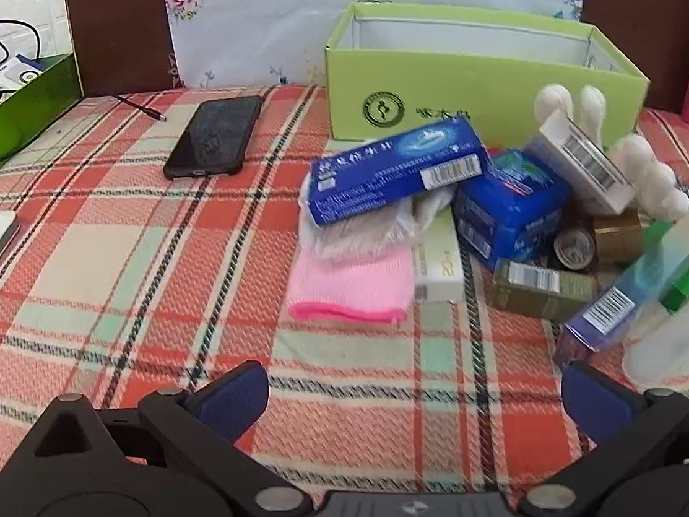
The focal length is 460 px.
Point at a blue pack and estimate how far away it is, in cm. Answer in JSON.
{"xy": [508, 205], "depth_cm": 25.9}
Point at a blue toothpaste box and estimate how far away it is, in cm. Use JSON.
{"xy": [397, 169], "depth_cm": 26.3}
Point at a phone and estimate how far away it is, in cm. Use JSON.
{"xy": [217, 137], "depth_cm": 38.8}
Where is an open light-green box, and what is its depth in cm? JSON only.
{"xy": [481, 82], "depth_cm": 35.1}
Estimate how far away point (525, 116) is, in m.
0.359
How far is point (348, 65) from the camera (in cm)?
34.9
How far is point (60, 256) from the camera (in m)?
0.280
